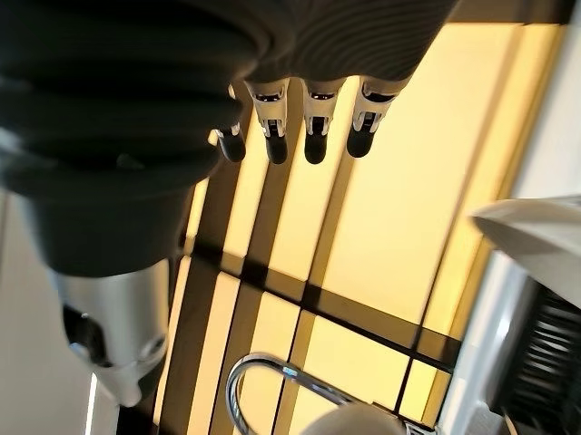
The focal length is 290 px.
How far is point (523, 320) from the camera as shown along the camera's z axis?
0.399m

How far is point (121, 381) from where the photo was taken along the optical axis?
0.079 metres

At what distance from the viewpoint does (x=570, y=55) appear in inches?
15.45

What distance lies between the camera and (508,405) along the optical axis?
404 millimetres

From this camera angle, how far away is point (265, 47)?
6.1 cm

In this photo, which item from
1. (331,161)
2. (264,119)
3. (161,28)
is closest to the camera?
(161,28)

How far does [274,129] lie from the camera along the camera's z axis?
16.5cm

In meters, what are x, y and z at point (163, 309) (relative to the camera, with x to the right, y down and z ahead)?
(-0.031, 0.022, 0.079)

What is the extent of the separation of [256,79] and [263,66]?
0.036 ft

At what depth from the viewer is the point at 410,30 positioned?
0.238ft

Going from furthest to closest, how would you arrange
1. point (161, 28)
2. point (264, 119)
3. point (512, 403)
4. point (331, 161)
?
point (331, 161)
point (512, 403)
point (264, 119)
point (161, 28)

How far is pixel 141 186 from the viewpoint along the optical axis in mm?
55

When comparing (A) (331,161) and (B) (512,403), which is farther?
(A) (331,161)

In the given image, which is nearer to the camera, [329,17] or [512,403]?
[329,17]

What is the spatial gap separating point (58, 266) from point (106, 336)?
22mm

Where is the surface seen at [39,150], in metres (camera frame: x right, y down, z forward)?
(-0.040, -0.014, 0.048)

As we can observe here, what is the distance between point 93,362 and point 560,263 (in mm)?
190

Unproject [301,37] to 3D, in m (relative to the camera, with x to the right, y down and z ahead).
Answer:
(0.006, -0.048, 0.071)

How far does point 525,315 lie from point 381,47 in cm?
48.0

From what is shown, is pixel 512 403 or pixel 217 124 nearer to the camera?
pixel 217 124

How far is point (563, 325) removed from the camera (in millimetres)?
377

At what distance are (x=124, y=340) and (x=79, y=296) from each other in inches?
0.65
